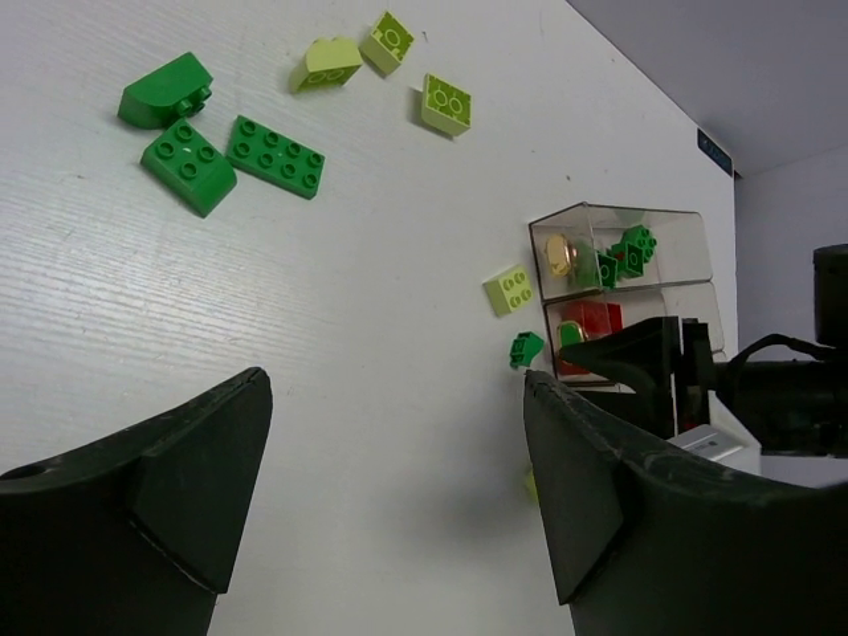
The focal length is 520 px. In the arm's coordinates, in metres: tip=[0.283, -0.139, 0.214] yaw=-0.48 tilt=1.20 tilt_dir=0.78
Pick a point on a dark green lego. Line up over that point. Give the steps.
Dark green lego: pixel (260, 151)
Going straight down, the gripper lands at: (195, 407)
Offset right in the picture ~ 0.022 m
Offset up in the picture ~ 0.166 m
Picture right, in the arm's axes = (cos(yaw), sin(yaw)) = (cos(-0.48), sin(-0.48)) = (0.887, -0.462)
Picture up, in the arm's axes = (-sin(yaw), cos(yaw)) = (0.462, 0.887)
Move = offset right * picture right + offset up * picture up = 0.022 * (0.887, -0.462) + 0.166 * (0.462, 0.887) = (0.096, 0.137) m
New position = tip + move = (0.283, -0.139) + (0.096, 0.137) = (0.379, -0.002) m
Length of the move = sqrt(0.096**2 + 0.137**2) = 0.167 m
Already lined up (within 0.02 m)? 0.167 >= 0.02, so no
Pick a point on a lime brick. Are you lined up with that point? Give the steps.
Lime brick: pixel (387, 45)
Going straight down, the gripper lands at: (195, 407)
Offset right in the picture ~ 0.108 m
Offset up in the picture ~ 0.278 m
Picture right, in the arm's axes = (cos(yaw), sin(yaw)) = (cos(-0.48), sin(-0.48)) = (0.887, -0.462)
Picture up, in the arm's axes = (-sin(yaw), cos(yaw)) = (0.462, 0.887)
Move = offset right * picture right + offset up * picture up = 0.108 * (0.887, -0.462) + 0.278 * (0.462, 0.887) = (0.224, 0.197) m
New position = tip + move = (0.283, -0.139) + (0.224, 0.197) = (0.507, 0.058) m
Length of the move = sqrt(0.224**2 + 0.197**2) = 0.298 m
Lined up (within 0.02 m)? 0.298 >= 0.02, so no
